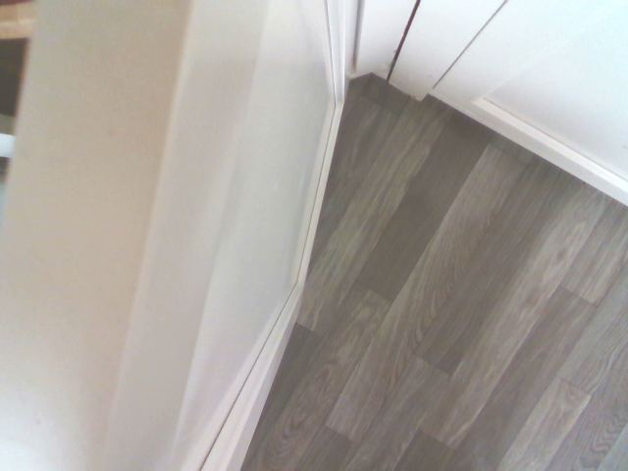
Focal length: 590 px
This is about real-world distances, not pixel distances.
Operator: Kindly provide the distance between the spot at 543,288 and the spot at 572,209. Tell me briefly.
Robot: They're about 0.119 meters apart.
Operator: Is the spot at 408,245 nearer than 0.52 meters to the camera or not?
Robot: No
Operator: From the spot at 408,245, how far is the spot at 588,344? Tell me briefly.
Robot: Straight line: 0.293 meters.
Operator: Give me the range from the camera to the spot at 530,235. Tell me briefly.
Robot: It's 0.848 meters away.
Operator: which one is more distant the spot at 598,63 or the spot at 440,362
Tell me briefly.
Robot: The spot at 440,362, I'd say.
